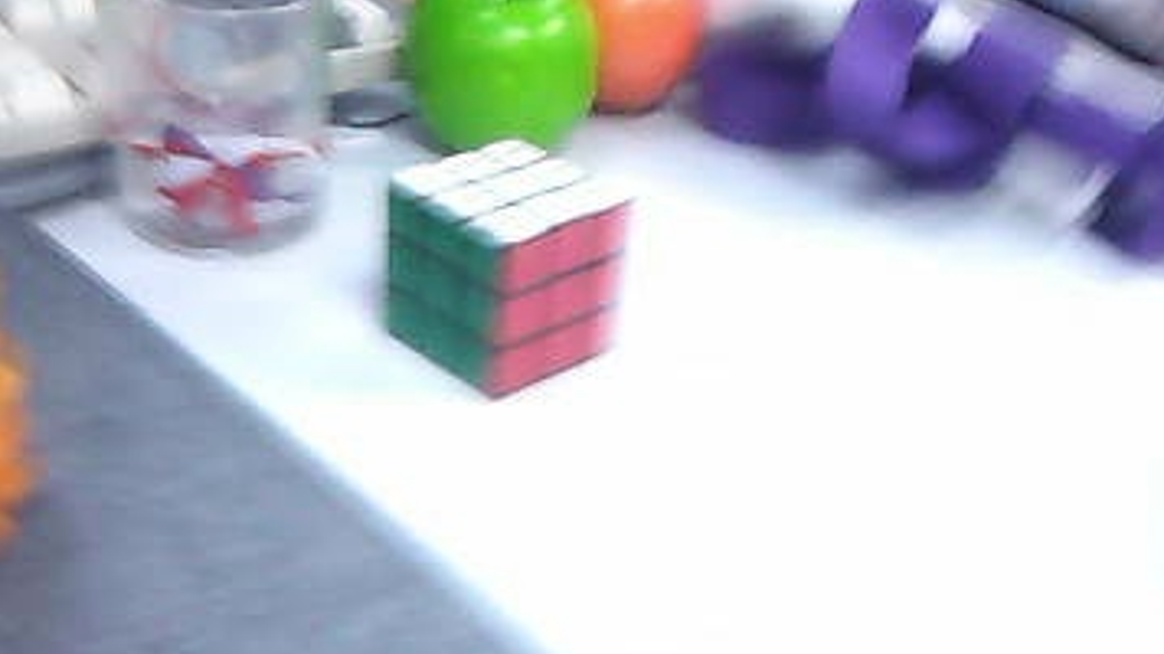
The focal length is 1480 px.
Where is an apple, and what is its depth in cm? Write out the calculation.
Position in the image: (498, 34)
Edges: (407, 57), (596, 57)
Size in pixels = 596 - 407 = 189 px
Physical size ≈ 7.6 cm
Distance from the camera = focal length · physical size / size in pixels = 1480 · 7.6 / 189 = 59.5 cm
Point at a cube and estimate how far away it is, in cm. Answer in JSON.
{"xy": [505, 243], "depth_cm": 44.0}
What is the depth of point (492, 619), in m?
0.35
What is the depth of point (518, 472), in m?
0.44
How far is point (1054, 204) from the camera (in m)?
0.62
